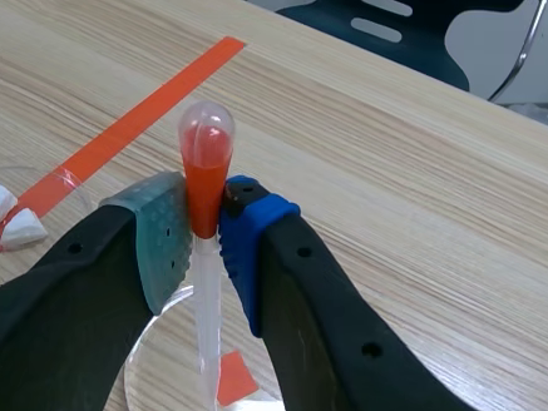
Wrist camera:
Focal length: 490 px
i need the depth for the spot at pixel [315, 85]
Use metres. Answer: 0.376 m.
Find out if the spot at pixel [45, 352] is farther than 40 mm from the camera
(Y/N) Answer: Y.
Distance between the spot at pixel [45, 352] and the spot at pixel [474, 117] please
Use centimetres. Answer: 37.9 cm.
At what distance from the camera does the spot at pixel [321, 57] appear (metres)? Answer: 0.403 m.
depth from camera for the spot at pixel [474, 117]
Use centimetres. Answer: 38.5 cm.
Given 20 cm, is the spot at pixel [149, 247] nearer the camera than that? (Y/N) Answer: Y.
